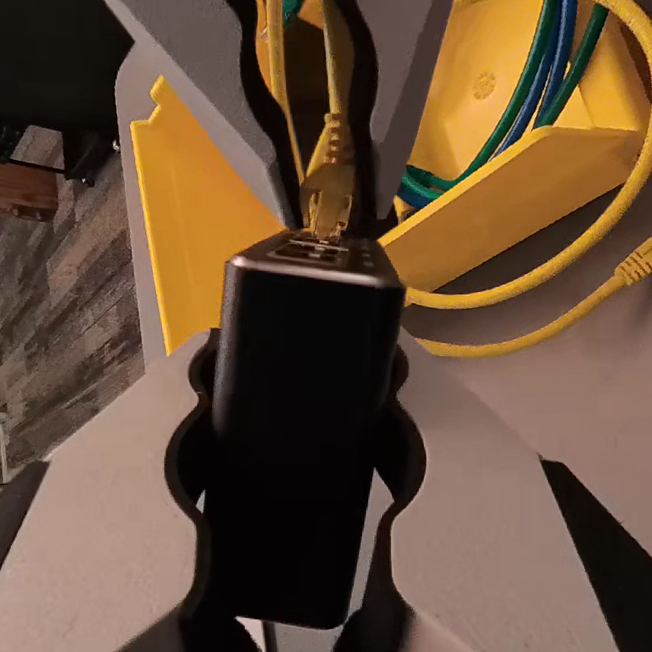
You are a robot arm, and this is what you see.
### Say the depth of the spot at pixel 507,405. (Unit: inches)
13 in.

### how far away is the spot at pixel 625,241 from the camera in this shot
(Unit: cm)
30 cm.

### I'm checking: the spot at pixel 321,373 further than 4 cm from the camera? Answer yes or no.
Yes.

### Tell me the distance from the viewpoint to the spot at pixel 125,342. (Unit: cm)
241 cm.

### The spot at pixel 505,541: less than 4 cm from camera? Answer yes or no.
No.

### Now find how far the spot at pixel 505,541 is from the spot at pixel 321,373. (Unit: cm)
4 cm.

